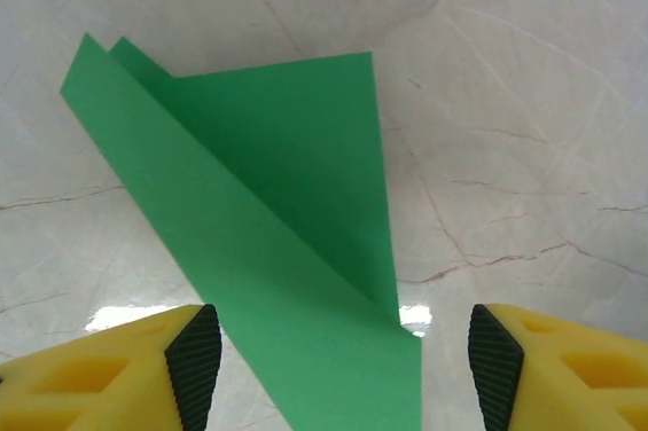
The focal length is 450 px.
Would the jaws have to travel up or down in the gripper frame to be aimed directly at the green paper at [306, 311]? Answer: Down.
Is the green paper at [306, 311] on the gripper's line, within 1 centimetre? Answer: Nope.
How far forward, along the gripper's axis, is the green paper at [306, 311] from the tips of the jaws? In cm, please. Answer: 3.1 centimetres.
